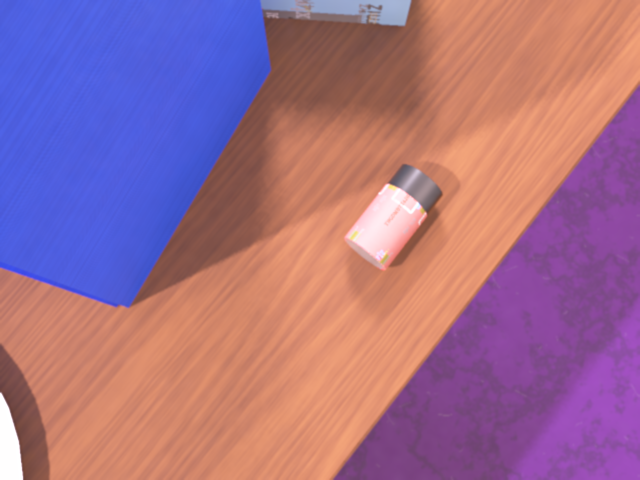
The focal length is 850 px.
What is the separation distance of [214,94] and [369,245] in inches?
5.16

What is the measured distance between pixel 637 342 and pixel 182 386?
114.5 centimetres

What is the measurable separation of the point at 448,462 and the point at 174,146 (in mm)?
1121

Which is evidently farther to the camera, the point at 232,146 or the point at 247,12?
the point at 232,146

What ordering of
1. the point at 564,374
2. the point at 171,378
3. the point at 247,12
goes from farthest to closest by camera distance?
1. the point at 564,374
2. the point at 171,378
3. the point at 247,12

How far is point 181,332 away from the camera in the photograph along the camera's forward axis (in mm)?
545

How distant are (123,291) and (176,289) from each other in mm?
44

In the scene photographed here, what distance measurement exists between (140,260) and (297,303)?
10.4cm

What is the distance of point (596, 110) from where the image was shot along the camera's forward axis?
56.9cm

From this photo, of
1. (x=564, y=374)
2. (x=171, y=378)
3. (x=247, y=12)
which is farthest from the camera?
(x=564, y=374)

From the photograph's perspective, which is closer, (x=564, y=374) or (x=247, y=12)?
(x=247, y=12)

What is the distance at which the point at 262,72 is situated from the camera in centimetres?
55.5

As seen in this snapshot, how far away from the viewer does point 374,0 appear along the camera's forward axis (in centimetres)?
54.2

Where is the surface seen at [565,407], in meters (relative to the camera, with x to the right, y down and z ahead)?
(0.424, 0.289, 1.464)

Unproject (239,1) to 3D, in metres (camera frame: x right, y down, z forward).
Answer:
(-0.041, -0.122, 0.433)

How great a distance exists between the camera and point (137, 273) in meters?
0.523

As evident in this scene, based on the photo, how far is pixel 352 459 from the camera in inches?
57.05

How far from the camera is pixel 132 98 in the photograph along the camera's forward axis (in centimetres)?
36.5

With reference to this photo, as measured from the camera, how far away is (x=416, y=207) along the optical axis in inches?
20.74

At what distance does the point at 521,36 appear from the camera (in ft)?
1.894

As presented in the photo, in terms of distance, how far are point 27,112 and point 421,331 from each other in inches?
12.78

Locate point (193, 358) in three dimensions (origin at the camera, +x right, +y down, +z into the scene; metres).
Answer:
(-0.081, 0.076, 0.542)
